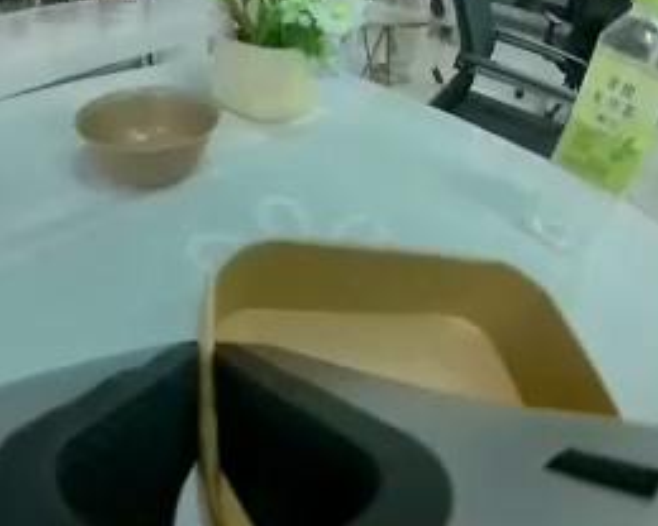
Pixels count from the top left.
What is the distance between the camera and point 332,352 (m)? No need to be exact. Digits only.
0.16
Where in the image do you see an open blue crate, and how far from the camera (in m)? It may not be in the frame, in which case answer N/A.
N/A
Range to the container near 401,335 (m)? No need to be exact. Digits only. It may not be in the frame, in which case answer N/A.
0.18
